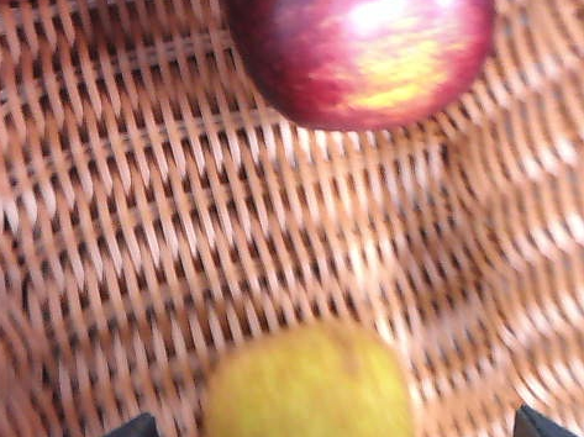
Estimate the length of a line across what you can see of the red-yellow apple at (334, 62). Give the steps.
Real span ~ 5.9 cm
Edge pixels: (243, 62), (482, 62)
Span in the image = 482 - 243 = 239 px
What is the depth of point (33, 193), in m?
0.16
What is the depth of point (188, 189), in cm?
16.7
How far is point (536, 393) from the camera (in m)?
0.17
